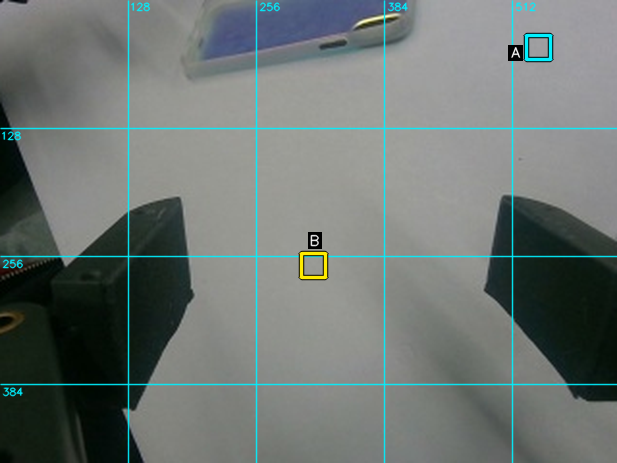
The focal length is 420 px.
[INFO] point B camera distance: 174 mm
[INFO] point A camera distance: 190 mm
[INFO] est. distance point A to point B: 143 mm
